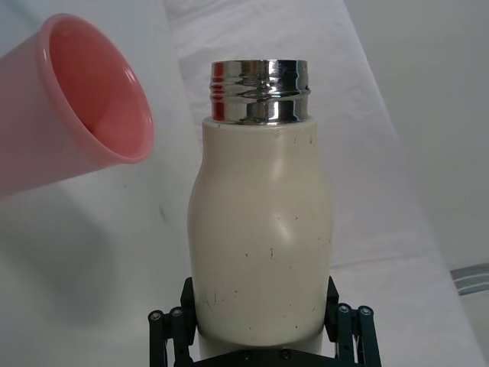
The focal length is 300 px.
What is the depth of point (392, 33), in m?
0.684
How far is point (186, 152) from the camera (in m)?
0.396
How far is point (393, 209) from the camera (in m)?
0.469
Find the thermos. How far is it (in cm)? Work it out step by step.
Pixel: (260, 238)
Edges: (260, 60), (260, 346)
Size in pixels = 346 - 60 = 286 px
Physical size ≈ 11.7 cm
Distance = focal length * physical size / size in pixels = 300 * 11.7 / 286 = 12.3 cm
